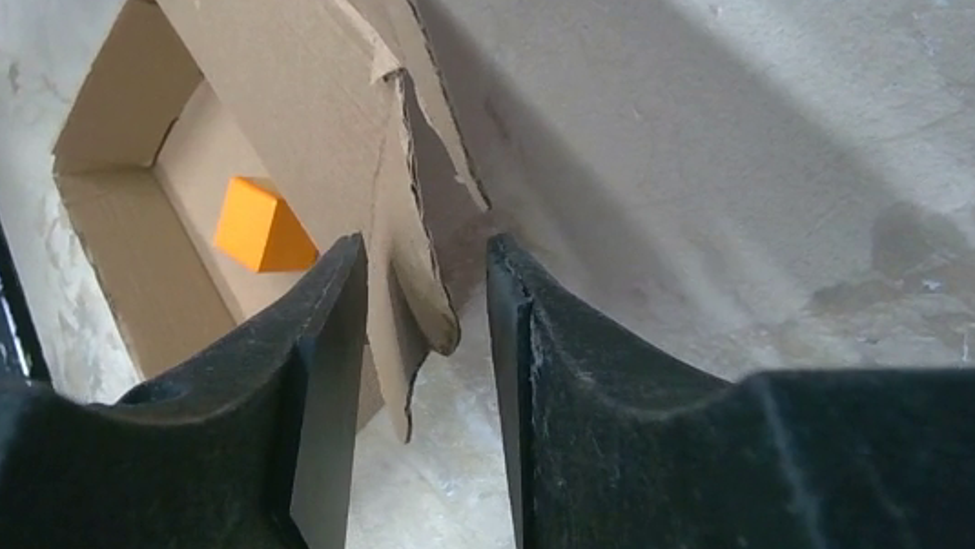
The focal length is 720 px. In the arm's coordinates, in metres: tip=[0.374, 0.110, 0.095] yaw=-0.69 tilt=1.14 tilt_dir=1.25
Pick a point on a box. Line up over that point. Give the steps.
Box: at (268, 57)
Going straight down, the gripper lands at: (424, 248)
Error right in the image ≈ -0.059 m
Error up in the image ≈ 0.053 m
Image right, in the arm's axes = (cos(yaw), sin(yaw)) = (cos(-0.69), sin(-0.69)) = (0.771, -0.637)
Image up, in the arm's axes = (-sin(yaw), cos(yaw)) = (0.637, 0.771)
Move = error right × image right + error up × image up = -0.059 × (0.771, -0.637) + 0.053 × (0.637, 0.771) = (-0.012, 0.078) m
New position = tip + move = (0.374, 0.110) + (-0.012, 0.078) = (0.362, 0.188) m
Length of the move = √((-0.012)² + 0.078²) = 0.079 m
Already lined up (within 0.02 m)? 0.079 ≥ 0.02, so no
